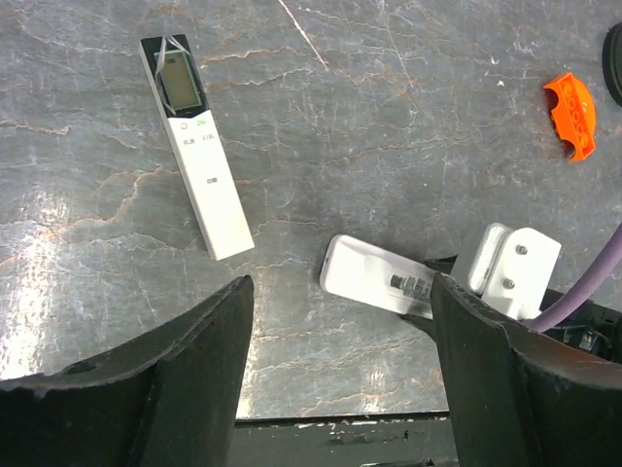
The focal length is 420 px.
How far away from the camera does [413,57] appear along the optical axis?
0.388 meters

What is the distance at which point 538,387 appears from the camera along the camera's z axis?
0.065 m

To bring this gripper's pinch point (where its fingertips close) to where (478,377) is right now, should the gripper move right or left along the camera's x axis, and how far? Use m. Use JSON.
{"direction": "right", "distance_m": 0.028}

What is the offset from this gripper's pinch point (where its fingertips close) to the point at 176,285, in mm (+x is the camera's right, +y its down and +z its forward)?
(-106, 17, 159)

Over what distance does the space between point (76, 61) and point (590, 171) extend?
55.4 centimetres

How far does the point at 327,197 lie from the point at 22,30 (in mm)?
227

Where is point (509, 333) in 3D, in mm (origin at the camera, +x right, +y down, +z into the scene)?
(45, 22, 90)

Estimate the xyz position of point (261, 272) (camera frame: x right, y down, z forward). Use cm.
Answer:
(-3.8, 3.1, 33.2)

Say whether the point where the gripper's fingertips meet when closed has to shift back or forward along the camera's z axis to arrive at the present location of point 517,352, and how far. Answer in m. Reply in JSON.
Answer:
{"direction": "back", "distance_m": 0.070}

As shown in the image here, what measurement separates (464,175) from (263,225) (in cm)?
21.6

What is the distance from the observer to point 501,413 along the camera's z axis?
0.264ft

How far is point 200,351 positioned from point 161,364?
1.8 centimetres

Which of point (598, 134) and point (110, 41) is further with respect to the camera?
point (598, 134)

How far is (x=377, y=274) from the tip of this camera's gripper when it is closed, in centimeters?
20.6

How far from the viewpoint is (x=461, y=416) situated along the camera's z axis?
0.356 ft

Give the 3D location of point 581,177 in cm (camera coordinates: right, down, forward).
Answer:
(34.0, -7.0, 49.4)

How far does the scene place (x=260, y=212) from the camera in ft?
1.086

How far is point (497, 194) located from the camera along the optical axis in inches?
17.10

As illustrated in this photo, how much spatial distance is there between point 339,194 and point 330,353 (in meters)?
0.137

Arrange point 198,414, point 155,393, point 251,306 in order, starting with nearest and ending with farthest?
point 155,393
point 198,414
point 251,306

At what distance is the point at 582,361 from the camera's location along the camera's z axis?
74 mm

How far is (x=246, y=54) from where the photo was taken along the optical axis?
0.325 meters

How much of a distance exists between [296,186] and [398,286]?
122 millimetres

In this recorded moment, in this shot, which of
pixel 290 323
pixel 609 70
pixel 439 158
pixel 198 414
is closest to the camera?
pixel 198 414

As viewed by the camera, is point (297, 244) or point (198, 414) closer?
point (198, 414)

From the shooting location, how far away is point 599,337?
9.85 inches

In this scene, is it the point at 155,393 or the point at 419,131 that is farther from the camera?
the point at 419,131
